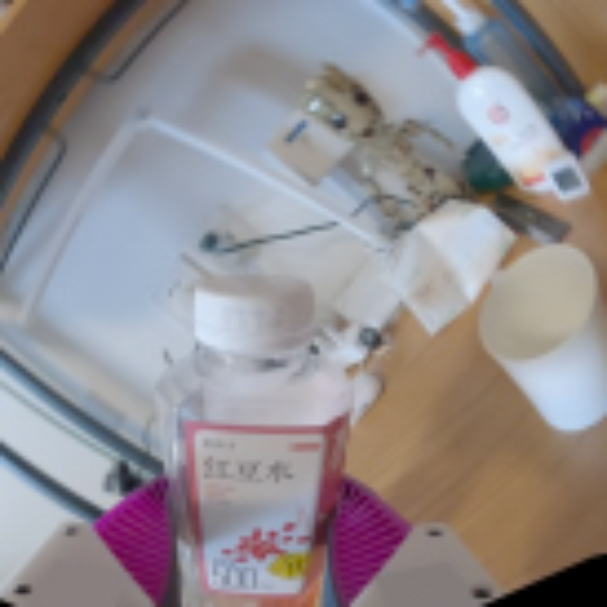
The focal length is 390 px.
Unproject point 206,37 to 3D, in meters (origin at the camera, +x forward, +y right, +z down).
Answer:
(0.440, -0.122, -0.379)

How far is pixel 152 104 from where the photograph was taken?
461mm

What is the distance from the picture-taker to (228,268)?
53.8 cm

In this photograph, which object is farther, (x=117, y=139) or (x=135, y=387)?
(x=135, y=387)

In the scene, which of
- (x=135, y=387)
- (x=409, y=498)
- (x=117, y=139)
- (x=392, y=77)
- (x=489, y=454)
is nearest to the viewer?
(x=489, y=454)

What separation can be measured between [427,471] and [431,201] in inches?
11.28

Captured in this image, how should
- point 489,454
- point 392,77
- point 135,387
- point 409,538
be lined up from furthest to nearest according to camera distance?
point 135,387, point 392,77, point 489,454, point 409,538

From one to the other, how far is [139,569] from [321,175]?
466 mm

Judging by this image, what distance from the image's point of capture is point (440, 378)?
0.327 m

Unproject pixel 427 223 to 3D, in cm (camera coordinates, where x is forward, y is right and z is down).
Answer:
(35.4, 12.0, -7.6)

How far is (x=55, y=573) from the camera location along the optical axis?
0.062m

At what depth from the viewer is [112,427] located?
1.934 feet

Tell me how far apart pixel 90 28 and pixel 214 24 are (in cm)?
19.0

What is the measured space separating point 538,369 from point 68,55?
0.516 meters

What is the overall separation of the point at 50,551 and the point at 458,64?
422 millimetres

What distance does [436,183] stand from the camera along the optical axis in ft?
1.342

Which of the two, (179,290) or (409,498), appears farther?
(179,290)

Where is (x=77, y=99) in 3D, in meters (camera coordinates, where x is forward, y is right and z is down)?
(0.405, -0.293, -0.283)

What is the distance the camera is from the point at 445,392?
12.24 inches

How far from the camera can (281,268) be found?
551 mm

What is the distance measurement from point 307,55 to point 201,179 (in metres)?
0.238

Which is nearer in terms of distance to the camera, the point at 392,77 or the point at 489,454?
the point at 489,454

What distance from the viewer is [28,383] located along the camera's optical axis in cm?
51.2
